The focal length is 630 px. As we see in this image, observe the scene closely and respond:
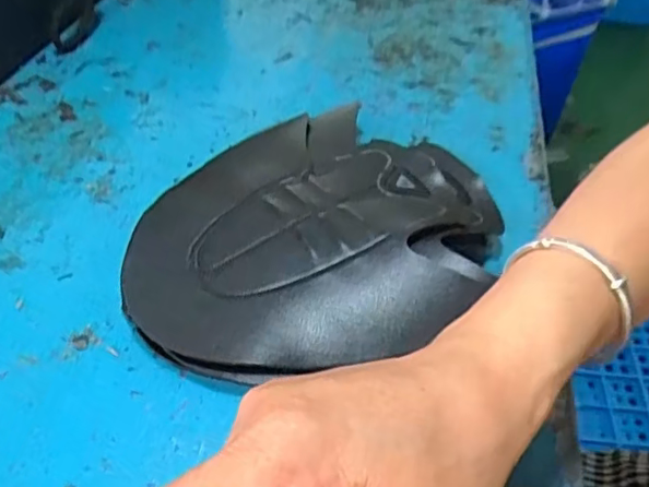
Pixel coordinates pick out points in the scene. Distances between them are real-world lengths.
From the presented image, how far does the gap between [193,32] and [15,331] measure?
31.8 centimetres

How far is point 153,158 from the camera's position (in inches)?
16.20

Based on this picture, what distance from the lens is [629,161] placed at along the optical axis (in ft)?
0.933

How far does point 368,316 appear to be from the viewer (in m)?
0.299

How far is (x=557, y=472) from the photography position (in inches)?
10.31

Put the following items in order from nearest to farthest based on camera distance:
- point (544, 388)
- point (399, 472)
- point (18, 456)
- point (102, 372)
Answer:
point (399, 472) < point (544, 388) < point (18, 456) < point (102, 372)

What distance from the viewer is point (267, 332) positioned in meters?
0.295

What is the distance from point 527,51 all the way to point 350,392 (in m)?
0.421

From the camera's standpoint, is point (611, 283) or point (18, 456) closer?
point (611, 283)

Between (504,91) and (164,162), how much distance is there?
0.259m

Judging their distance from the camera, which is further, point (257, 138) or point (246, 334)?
point (257, 138)

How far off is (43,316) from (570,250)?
0.250m

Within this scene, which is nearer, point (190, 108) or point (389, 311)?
point (389, 311)

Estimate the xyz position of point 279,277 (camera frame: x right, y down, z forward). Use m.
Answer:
(-0.022, 0.017, 0.311)

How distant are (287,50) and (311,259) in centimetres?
26.9

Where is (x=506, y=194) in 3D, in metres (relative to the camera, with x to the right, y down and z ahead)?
(0.113, -0.030, 0.390)

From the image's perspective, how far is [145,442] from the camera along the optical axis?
0.891 feet

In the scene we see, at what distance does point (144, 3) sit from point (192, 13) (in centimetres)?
6.3

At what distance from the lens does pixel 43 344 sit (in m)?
0.306

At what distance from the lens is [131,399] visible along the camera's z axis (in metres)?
0.286

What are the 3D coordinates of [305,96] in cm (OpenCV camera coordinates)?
(-1.4, -10.8, 46.7)

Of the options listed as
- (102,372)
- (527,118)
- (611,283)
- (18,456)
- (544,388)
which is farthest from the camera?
(527,118)

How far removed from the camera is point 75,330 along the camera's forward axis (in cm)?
31.2
